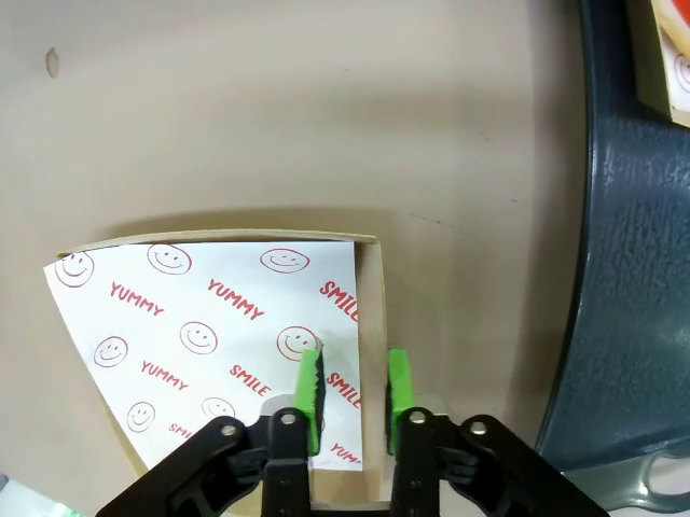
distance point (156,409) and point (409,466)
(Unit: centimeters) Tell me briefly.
Measured in 3D, the distance from point (156,409) to point (409,466) is 14.9 centimeters.
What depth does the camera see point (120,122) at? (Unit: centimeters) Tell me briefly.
From the viewpoint of this photo, point (120,122) is 14.3 centimeters away.
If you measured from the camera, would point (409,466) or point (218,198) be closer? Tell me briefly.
Comparing point (409,466) with point (218,198), the nearer to the camera is point (409,466).
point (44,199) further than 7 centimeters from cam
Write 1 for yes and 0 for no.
1
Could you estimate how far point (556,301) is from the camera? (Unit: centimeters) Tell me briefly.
Point (556,301) lies at roughly 15.1 centimeters from the camera.
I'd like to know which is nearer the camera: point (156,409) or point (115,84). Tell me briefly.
Looking at point (156,409) and point (115,84), the camera sits closer to point (115,84).
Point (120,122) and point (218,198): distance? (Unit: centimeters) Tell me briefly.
The vector from point (120,122) to point (218,198) has a length of 6.0 centimeters.
